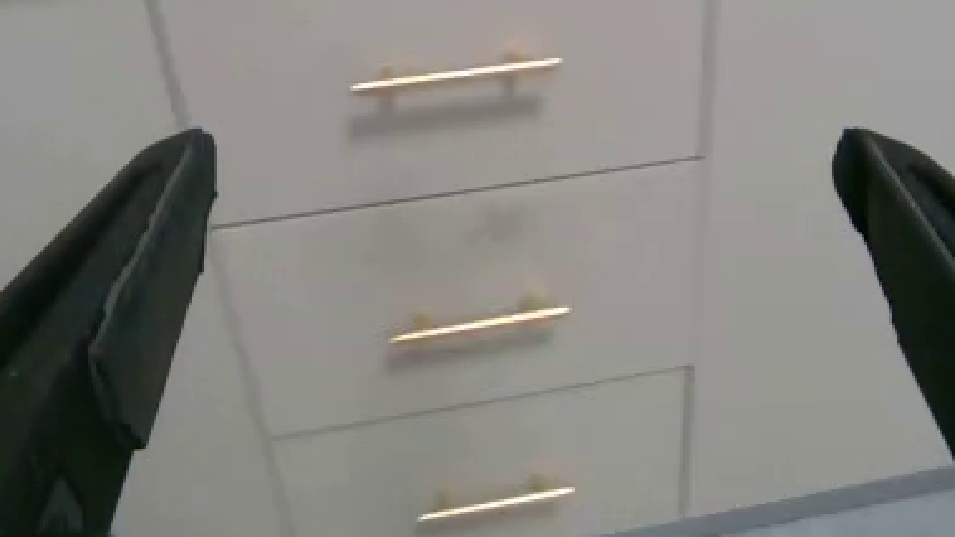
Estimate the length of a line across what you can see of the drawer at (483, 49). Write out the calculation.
True size ~ 40.7 cm
Edge pixels: (183, 87), (698, 22)
Size in pixels = sqrt((698 - 183)**2 + (87 - 22)**2) = 519 px
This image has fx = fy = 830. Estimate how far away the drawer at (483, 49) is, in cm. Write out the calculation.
Distance = focal length * true size / size in pixels = 830 * 40.7 / 519 = 65.1 cm
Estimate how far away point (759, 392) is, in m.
0.881
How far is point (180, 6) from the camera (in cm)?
57.7
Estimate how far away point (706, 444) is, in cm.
90.3
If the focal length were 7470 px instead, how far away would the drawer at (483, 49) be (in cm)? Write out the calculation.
Distance = focal length * true size / size in pixels = 7470 * 40.7 / 519 = 585.8 cm
